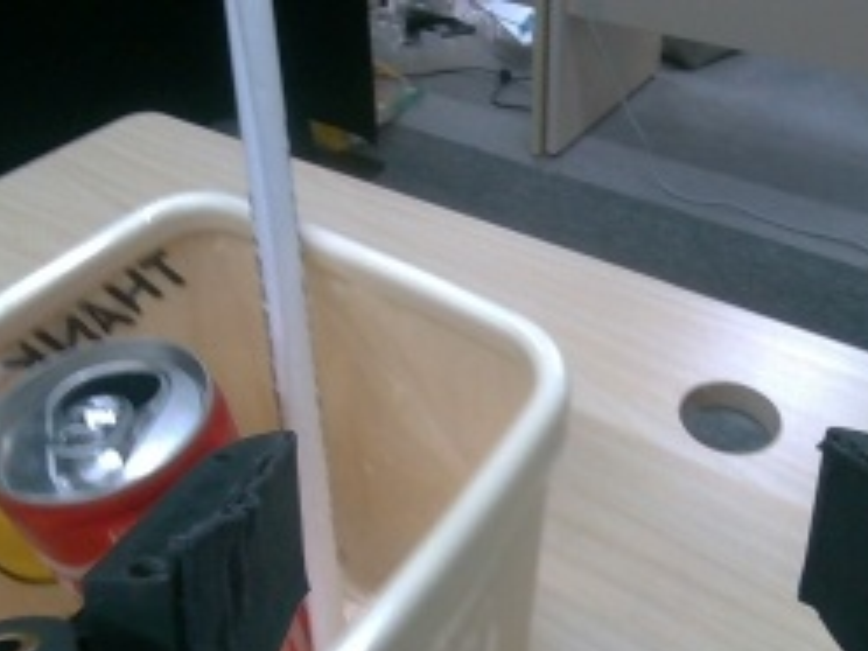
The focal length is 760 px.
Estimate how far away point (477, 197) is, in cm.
175.3
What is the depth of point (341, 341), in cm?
25.8
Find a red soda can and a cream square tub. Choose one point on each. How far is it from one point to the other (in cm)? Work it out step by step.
Red soda can: at (103, 435), depth ≈ 18.0 cm
Cream square tub: at (446, 579), depth ≈ 16.2 cm
Offset in the image plane ≈ 8.8 cm
Depth offset = 18.0 - 16.2 = 1.8 cm
Distance = √(offset in the image plane² + depth offset²) = √(8.8² + 1.8²) = 9.0 cm
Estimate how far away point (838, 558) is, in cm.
9.0
